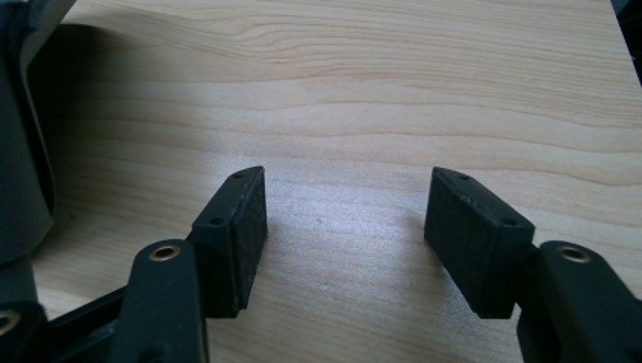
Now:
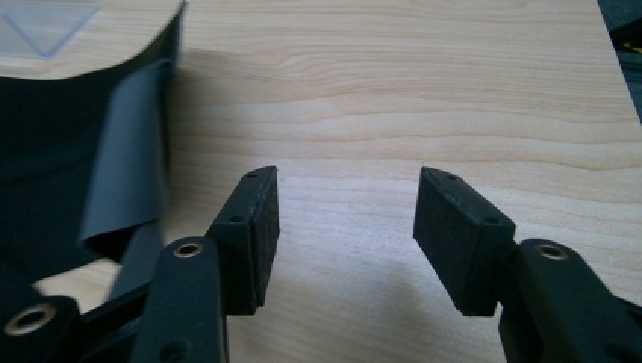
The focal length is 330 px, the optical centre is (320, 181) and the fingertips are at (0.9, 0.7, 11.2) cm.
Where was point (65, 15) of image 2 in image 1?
out of view
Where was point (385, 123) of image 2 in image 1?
[366, 115]
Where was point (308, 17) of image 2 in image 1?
out of view
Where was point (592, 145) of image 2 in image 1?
[606, 155]
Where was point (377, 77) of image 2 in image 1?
[359, 59]
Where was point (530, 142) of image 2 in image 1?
[536, 148]
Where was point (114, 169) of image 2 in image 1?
out of view
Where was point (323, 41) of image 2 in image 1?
[295, 10]
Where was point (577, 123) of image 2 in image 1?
[588, 127]
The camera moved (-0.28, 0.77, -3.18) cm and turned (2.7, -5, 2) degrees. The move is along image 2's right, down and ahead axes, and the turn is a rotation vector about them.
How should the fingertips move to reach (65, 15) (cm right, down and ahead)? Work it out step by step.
Match in image 1: out of view, so can't triangulate
Depth by eye ~ 23.1 cm
Right of the camera ~ -18.0 cm
Down from the camera ~ -11.7 cm
From the fingertips = (right, down, depth) - fingertips = (-18.0, -11.7, 23.1) - (0.9, 0.7, 11.2) = (-18.9, -12.4, 11.9) cm
If I closed now, would that point be between the fingertips? no
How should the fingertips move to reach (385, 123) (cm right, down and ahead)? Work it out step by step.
Match in image 1: (366, 115)
Lens distortion: small
With the camera's turn undone = (366, 115) rotated by (-2.7, 5, -2) degrees = (393, 128)
Disparity in x = 393 - 385 = 8 px, too small to triangulate
Depth by eye ~ 16.6 cm
Right of the camera = (x - centre x) * depth / focal length = (385 - 320) * 16.6 / 330 = 3.3 cm
Down from the camera = (y - centre y) * depth / focal length = (123 - 181) * 16.6 / 330 = -2.9 cm
From the fingertips = (right, down, depth) - fingertips = (3.3, -2.9, 16.6) - (0.9, 0.7, 11.2) = (2.4, -3.6, 5.4) cm
If I closed now, would that point be between the fingertips? no
